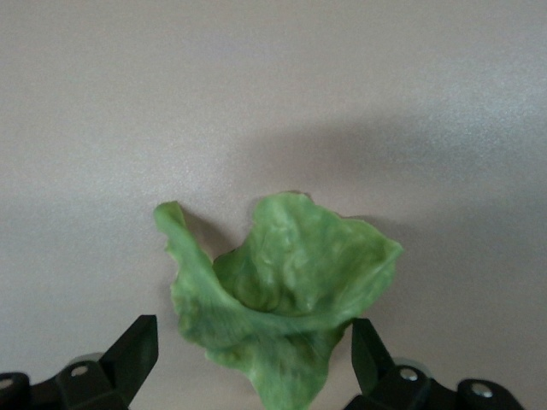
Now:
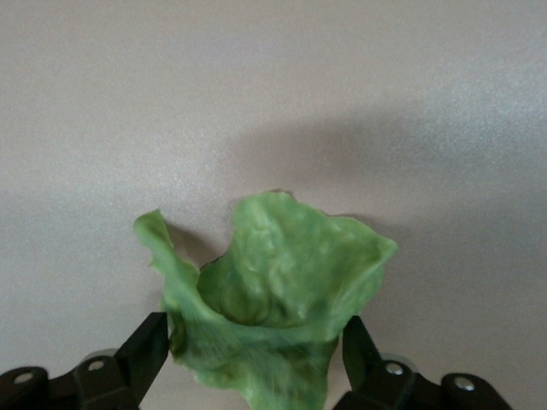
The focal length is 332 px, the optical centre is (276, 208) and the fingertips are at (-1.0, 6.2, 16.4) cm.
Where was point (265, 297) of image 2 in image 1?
[276, 288]
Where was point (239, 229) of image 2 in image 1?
[259, 224]
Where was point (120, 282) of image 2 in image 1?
[135, 267]
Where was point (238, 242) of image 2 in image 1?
[256, 235]
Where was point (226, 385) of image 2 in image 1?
[233, 364]
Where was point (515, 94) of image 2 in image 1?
[501, 93]
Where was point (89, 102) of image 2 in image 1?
[108, 100]
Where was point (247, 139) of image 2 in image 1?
[254, 135]
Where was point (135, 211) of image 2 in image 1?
[149, 201]
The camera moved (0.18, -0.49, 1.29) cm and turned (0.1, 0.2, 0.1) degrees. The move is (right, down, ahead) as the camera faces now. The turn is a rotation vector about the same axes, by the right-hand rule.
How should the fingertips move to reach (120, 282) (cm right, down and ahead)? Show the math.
In image 1: (135, 267)
Lens distortion: small
With the camera's turn undone = (135, 267) rotated by (-0.1, -0.2, -0.1) degrees = (134, 268)
Parallax in x = 134 − 120 = 14 px
Pixels from centre = 134 − 276 = -142 px
Depth = (focal length × move right − pixels from centre × move ahead) ÷ parallax = (332 × 0.18 − (-142) × 1.29) ÷ 14 = (59.76 − (-183.18)) ÷ 14 = 242.94 ÷ 14 = 17.4 cm
Right of the camera = (x − centre x) × depth ÷ focal length = (120 − 276) × 17.4 ÷ 332 = -8.2 cm
Down from the camera = (y − centre y) × depth ÷ focal length = (282 − 208) × 17.4 ÷ 332 = 3.9 cm
Offset = (right, down, depth) − fingertips = (-8.2, 3.9, 17.4) − (-1.0, 6.2, 16.4) = (-7.2, -2.3, 1.0) cm
If I closed now, would that point be between the fingertips? no
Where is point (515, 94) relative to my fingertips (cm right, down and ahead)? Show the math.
In image 1: (501, 93)
Lens distortion: small
With the camera's turn undone = (501, 93) rotated by (-0.1, -0.2, -0.1) degrees = (499, 94)
Parallax in x = 499 − 515 = -16 px
Pixels from centre = 499 − 276 = 223 px
Depth = (focal length × move right − pixels from centre × move ahead) ÷ parallax = (332 × 0.18 − 223 × 1.29) ÷ (-16) = (59.76 − 287.67) ÷ (-16) = -227.91 ÷ (-16) = 14.2 cm
Right of the camera ≈ 10.4 cm
Down from the camera ≈ -4.9 cm
Offset = (right, down, depth) − fingertips = (10.4, -4.9, 14.2) − (-1.0, 6.2, 16.4) = (11.4, -11.1, -2.2) cm
If I closed now, would that point be between the fingertips? no
